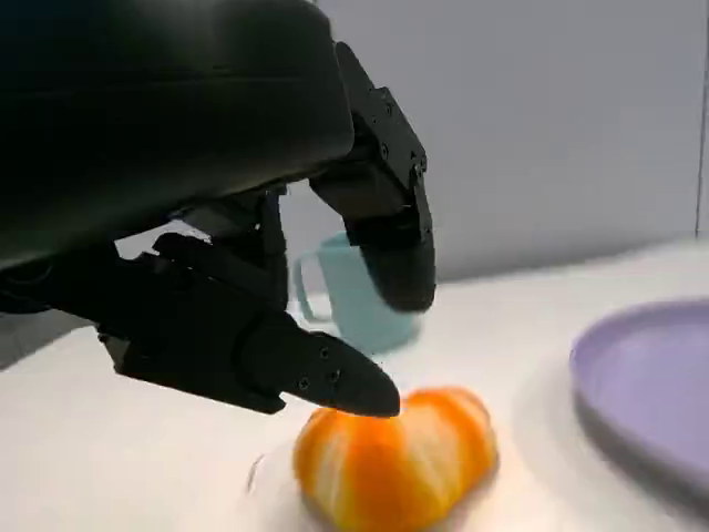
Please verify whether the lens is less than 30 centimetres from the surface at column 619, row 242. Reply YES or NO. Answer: NO
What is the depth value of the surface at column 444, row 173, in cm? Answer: 49.8
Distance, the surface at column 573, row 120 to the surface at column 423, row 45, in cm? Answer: 17.5
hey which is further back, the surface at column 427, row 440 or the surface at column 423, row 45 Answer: surface at column 423, row 45
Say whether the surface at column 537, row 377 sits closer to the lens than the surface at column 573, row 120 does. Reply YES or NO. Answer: YES
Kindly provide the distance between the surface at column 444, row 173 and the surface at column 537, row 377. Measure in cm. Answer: 27.8
